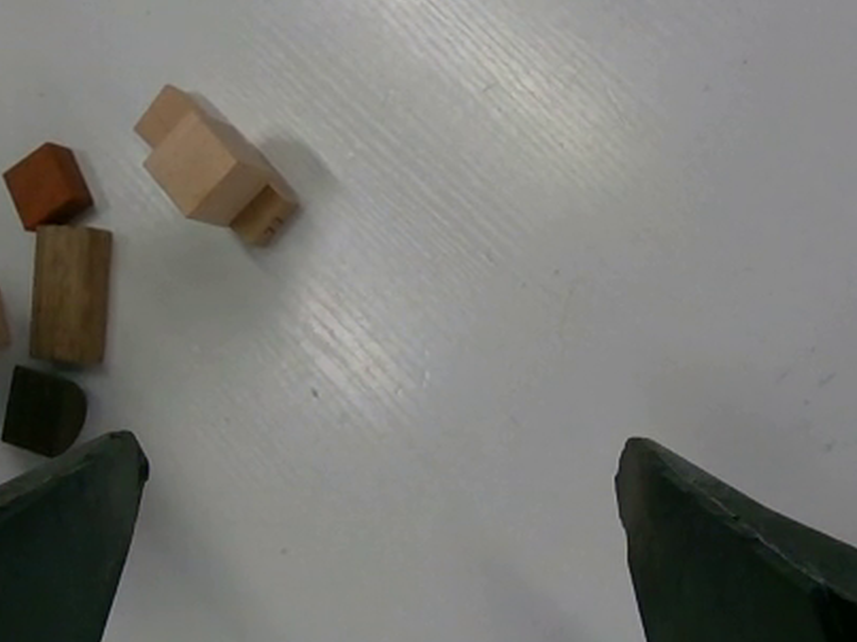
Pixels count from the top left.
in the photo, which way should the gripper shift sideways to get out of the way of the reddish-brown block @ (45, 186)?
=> right
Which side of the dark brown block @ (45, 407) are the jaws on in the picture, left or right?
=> right
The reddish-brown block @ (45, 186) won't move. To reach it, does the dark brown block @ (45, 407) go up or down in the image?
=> up
